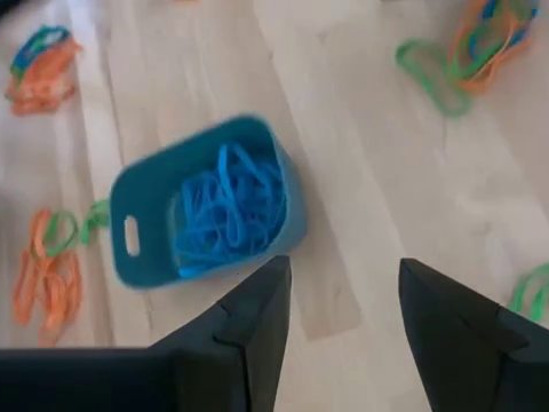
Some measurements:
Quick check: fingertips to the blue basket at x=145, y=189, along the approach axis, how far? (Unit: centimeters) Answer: around 21.1 cm
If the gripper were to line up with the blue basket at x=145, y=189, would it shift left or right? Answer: left
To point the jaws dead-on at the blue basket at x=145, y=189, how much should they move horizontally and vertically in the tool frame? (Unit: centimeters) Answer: left: 15.6 cm; down: 4.2 cm
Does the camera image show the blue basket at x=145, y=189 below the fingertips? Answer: no
